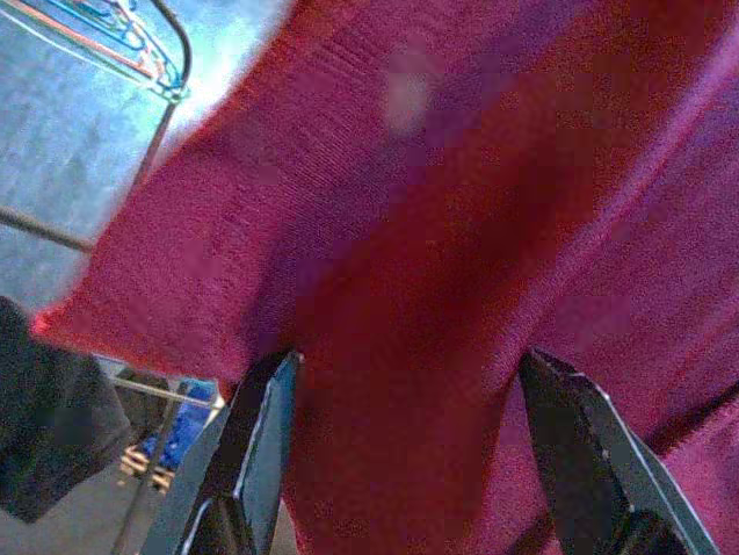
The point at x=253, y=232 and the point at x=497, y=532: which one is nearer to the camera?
the point at x=253, y=232
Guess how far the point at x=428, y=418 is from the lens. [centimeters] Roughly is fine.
10 cm
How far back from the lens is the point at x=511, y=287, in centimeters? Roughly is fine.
10 cm
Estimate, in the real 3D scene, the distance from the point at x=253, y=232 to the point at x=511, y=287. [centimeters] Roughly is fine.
6 cm
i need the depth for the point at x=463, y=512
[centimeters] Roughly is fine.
10 cm
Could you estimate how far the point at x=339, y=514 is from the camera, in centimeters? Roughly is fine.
10 cm
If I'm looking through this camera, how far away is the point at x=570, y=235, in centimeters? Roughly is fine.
10 cm
